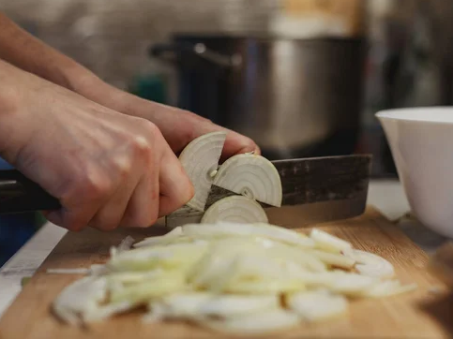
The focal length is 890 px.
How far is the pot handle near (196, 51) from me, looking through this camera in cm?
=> 99.3 centimeters
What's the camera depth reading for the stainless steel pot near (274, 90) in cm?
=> 104.4 centimeters
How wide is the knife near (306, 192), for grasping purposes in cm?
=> 5.7 centimeters
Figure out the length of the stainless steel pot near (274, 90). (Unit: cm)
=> 25.2 centimeters
